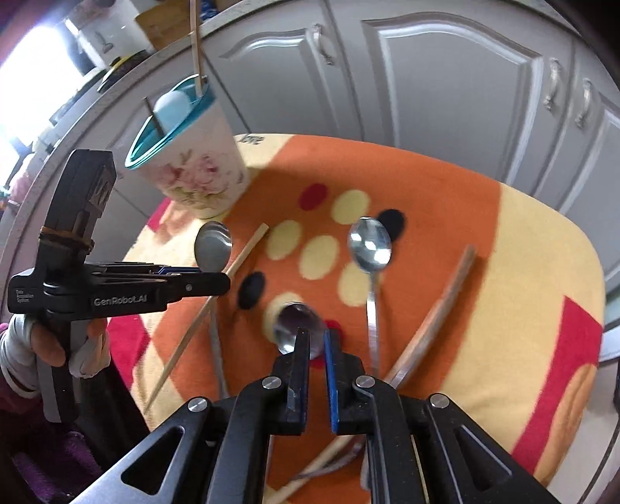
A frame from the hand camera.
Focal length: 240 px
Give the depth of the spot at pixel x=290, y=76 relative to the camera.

around 0.448 m

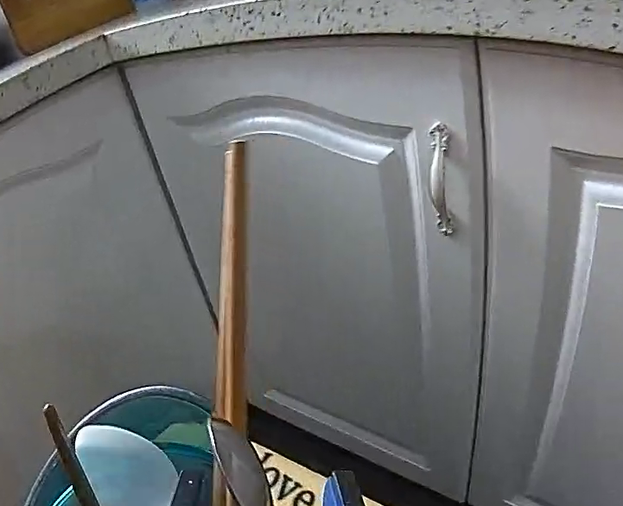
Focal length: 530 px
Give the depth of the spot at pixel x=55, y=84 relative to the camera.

around 0.546 m

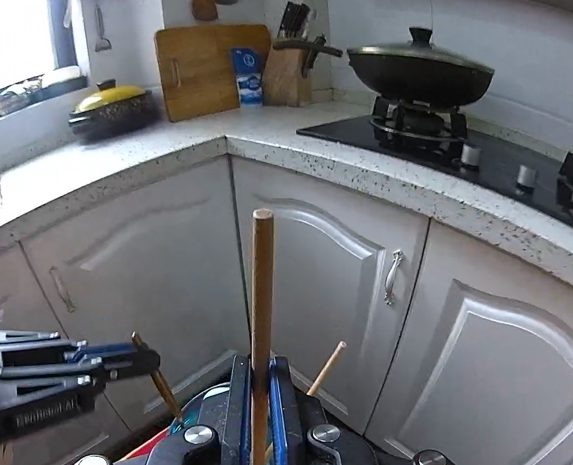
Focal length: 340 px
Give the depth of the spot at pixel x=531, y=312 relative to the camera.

around 0.382 m

